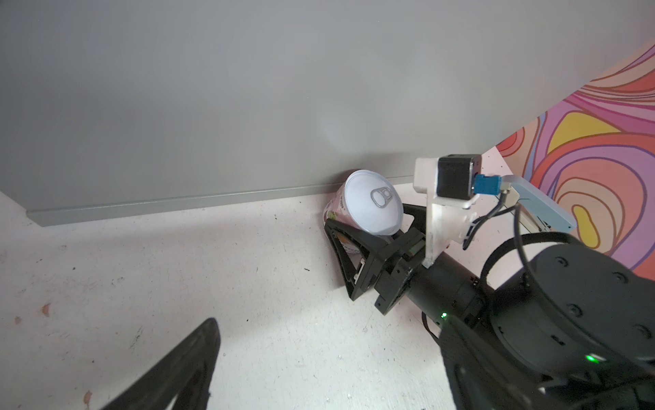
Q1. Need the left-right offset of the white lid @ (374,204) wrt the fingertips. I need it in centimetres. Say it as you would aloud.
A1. right: five centimetres

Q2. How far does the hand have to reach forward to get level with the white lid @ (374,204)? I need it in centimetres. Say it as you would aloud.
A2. sixteen centimetres

